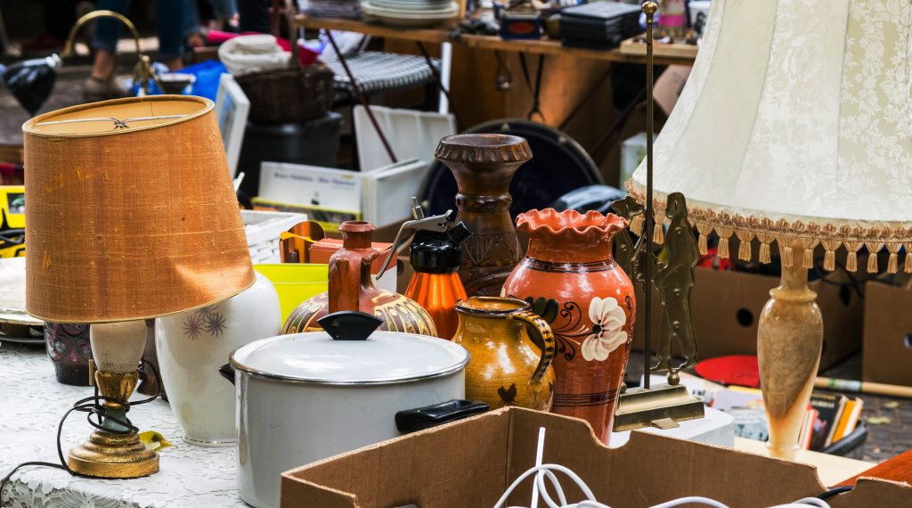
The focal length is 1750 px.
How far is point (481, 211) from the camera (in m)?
2.07
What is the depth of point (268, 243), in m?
2.38
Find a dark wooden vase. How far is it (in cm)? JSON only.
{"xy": [485, 205], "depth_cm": 206.3}
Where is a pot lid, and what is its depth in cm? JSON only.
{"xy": [349, 354], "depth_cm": 177.1}
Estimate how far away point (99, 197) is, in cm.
177.4
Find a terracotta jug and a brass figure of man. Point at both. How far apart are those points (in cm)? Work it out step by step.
Terracotta jug: at (578, 307), depth ≈ 188.9 cm
Brass figure of man: at (676, 287), depth ≈ 202.4 cm
Difference in the image plane ≈ 12.4 cm
Depth difference = 202.4 - 188.9 = 13.5 cm
Straight-line distance = √(difference in the image plane² + depth difference²) = √(12.4² + 13.5²) = 18.3 cm
